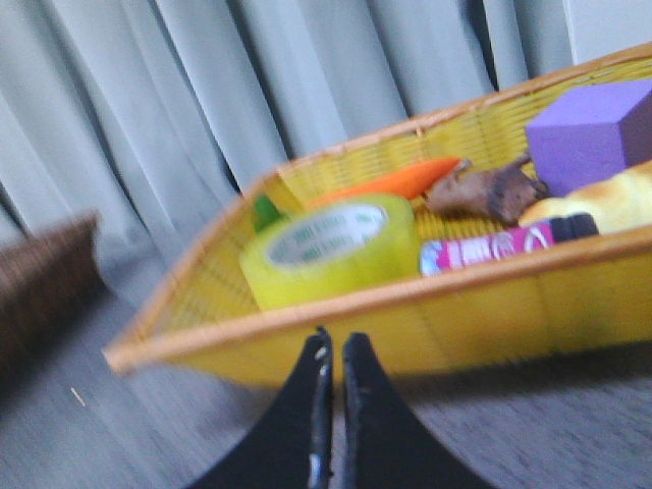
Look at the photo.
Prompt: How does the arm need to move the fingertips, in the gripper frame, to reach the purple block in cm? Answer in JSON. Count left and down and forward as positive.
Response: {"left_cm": -16, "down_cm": -2, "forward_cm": 21}

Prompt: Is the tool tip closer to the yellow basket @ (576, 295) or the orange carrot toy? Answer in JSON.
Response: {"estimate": "yellow basket"}

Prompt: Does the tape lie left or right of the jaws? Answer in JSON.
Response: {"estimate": "right"}

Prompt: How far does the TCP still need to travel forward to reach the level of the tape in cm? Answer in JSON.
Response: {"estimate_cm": 23}

